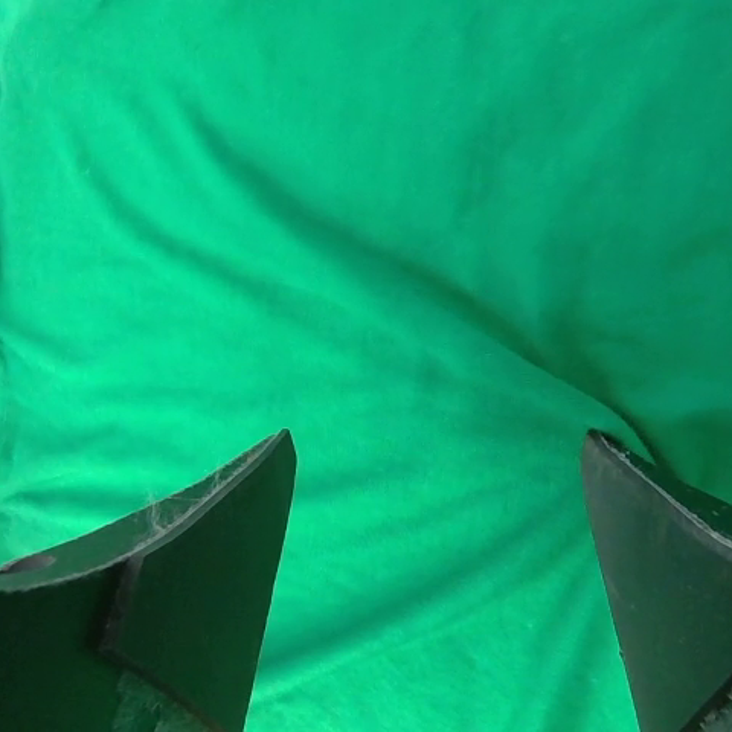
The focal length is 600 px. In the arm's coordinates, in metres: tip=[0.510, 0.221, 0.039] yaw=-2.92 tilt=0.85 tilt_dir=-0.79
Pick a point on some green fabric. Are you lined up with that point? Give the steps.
Green fabric: pixel (433, 237)
Spot straight below the gripper: (482, 427)
Error right in the picture: about -0.014 m
Error up in the picture: about 0.053 m
Picture right, in the arm's axes = (cos(yaw), sin(yaw)) = (cos(-2.92), sin(-2.92)) = (-0.976, -0.220)
Picture up, in the arm's axes = (-sin(yaw), cos(yaw)) = (0.220, -0.976)
Move = error right * picture right + error up * picture up = -0.014 * (-0.976, -0.220) + 0.053 * (0.220, -0.976) = (0.025, -0.049) m
Target = tip + move = (0.510, 0.221) + (0.025, -0.049) = (0.535, 0.172) m
Distance to move = sqrt(0.025^2 + (-0.049)^2) = 0.055 m
Lined up (within 0.02 m)? 0.055 >= 0.02, so no
